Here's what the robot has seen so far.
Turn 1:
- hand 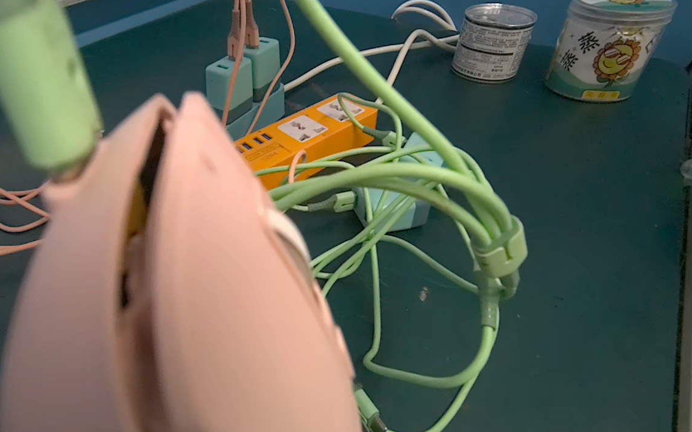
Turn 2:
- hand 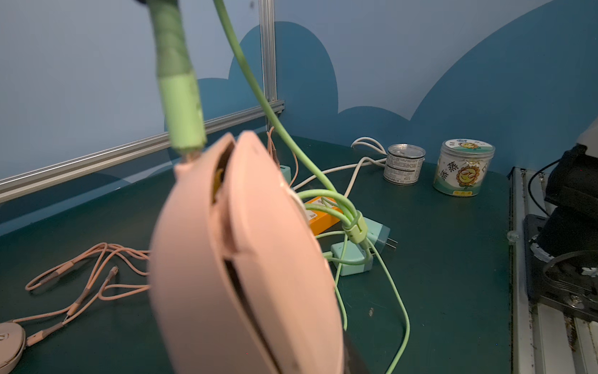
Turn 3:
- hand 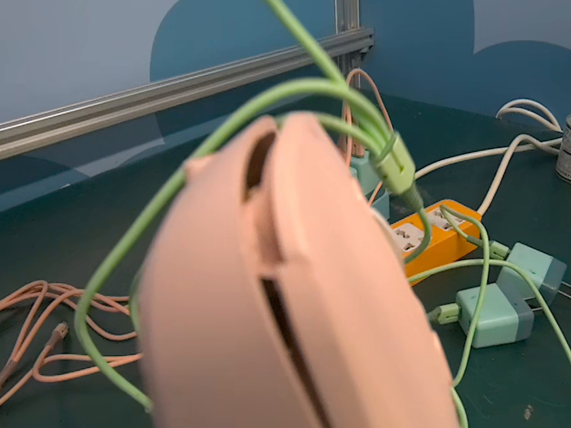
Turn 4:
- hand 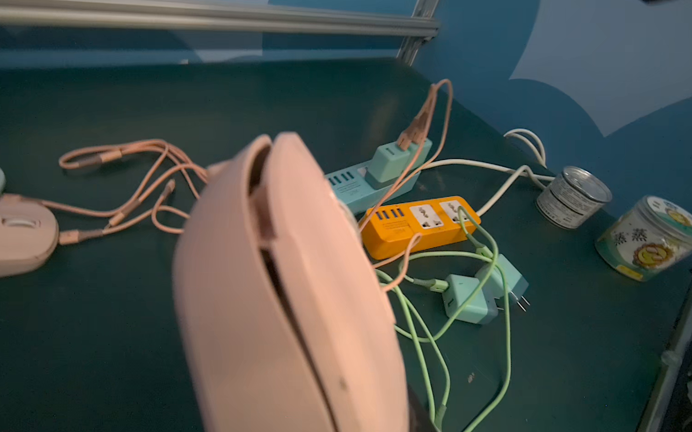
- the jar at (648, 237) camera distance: 43.1 centimeters
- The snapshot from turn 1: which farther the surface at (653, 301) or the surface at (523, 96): the surface at (523, 96)
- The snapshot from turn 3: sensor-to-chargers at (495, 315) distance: 28.5 centimeters
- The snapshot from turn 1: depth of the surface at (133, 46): 49.6 centimeters
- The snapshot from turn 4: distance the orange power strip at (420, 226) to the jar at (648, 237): 32.4 centimeters
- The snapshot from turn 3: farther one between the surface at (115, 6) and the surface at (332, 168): the surface at (115, 6)
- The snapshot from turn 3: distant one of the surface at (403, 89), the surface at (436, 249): the surface at (403, 89)
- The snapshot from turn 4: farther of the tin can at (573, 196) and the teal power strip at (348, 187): the tin can
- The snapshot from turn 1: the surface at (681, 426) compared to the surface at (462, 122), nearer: the surface at (681, 426)
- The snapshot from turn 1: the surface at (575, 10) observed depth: 46.7 centimeters
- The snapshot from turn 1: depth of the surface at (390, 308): 26.5 centimeters
